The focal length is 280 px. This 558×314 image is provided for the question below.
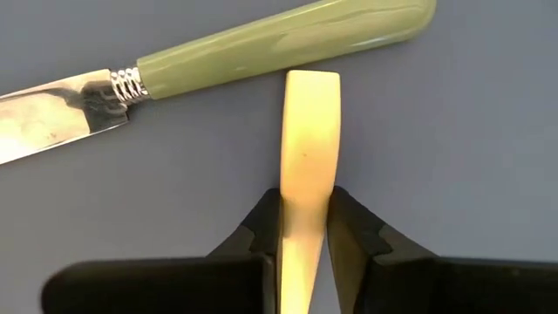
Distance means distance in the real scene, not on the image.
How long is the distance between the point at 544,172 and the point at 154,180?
0.498 feet

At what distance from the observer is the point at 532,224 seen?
0.120 meters

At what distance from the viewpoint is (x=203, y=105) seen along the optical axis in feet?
0.298

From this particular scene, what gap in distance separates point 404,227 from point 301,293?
0.048m

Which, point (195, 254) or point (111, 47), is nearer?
point (111, 47)

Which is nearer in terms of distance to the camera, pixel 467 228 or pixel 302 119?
pixel 302 119

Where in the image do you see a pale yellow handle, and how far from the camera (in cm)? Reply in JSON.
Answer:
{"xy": [309, 148], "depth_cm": 9.2}

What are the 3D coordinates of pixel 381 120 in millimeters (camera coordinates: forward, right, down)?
(100, 37, -12)

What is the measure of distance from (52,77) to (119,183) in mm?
37

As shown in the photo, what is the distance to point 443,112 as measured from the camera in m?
0.102

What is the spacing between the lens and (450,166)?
0.354ft

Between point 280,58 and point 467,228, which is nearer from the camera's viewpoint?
point 280,58

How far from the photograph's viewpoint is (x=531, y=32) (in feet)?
0.320

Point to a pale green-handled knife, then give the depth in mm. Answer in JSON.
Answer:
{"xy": [261, 48], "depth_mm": 83}

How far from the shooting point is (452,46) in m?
0.096

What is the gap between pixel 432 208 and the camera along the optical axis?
11.2cm

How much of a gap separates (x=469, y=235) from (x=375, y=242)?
0.266ft

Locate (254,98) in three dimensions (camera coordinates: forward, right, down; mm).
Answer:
(92, -8, -19)

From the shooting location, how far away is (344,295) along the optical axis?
0.267 feet
